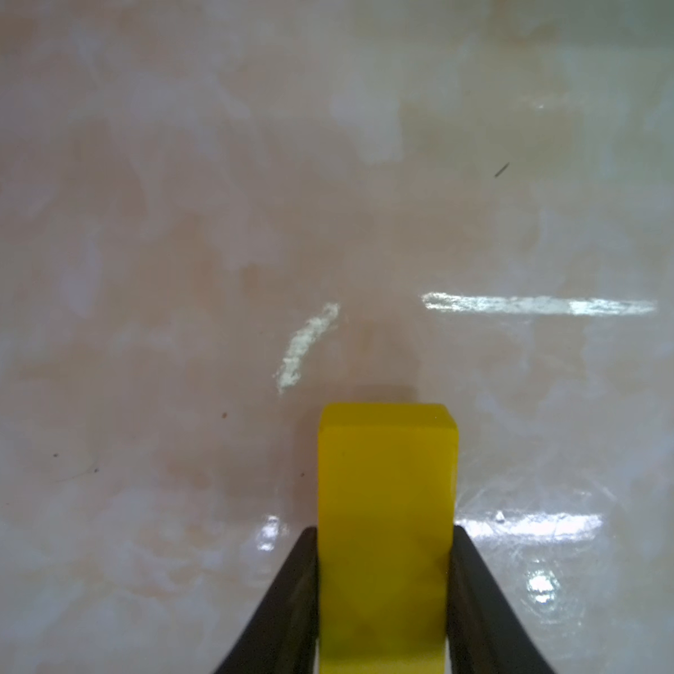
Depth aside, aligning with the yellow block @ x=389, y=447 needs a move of 0.1 centimeters to the right and 3.2 centimeters up.
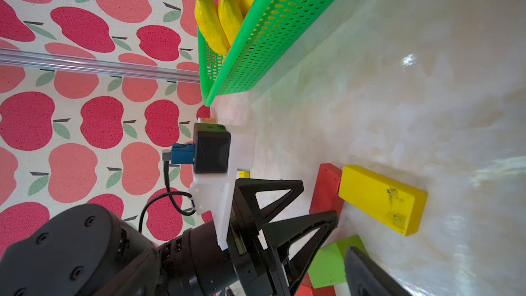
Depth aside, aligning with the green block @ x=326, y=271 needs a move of 7.4 centimeters to the right and 9.6 centimeters down.
